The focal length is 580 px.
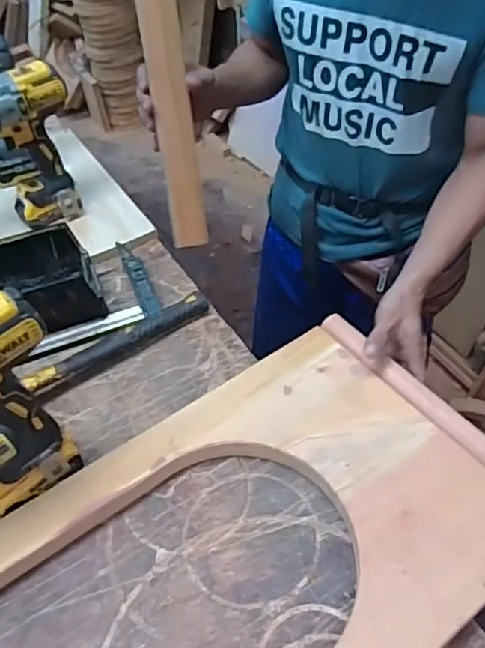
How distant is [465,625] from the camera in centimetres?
52.9

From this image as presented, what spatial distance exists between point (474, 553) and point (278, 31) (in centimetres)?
73.9

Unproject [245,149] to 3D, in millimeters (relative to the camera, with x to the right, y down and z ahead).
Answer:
(19, -767, 2567)

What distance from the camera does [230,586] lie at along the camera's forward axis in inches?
23.41

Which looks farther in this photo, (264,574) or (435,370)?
(435,370)

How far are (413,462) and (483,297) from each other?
115.4cm

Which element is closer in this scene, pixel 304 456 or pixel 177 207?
pixel 304 456

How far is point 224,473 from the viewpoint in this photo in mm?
690

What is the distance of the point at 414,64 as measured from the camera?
748mm

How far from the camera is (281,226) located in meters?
1.080

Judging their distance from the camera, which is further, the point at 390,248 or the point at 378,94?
the point at 390,248

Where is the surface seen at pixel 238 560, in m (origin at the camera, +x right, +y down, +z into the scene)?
(-0.004, 0.255, 0.613)

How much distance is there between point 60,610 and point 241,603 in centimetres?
18.7

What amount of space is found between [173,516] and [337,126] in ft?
1.937

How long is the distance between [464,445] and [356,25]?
551mm

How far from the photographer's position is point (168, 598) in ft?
1.948

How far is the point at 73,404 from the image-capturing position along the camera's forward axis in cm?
77.2

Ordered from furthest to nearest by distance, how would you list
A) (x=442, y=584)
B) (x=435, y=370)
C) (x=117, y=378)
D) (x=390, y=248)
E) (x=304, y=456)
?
1. (x=435, y=370)
2. (x=390, y=248)
3. (x=117, y=378)
4. (x=304, y=456)
5. (x=442, y=584)

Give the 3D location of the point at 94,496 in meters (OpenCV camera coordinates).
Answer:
(-0.167, 0.197, 0.654)

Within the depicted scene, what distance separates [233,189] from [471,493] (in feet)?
6.755

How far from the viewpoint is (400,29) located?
2.402ft

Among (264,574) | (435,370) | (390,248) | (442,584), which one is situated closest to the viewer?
(442,584)

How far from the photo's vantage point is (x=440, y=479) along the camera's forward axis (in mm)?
618
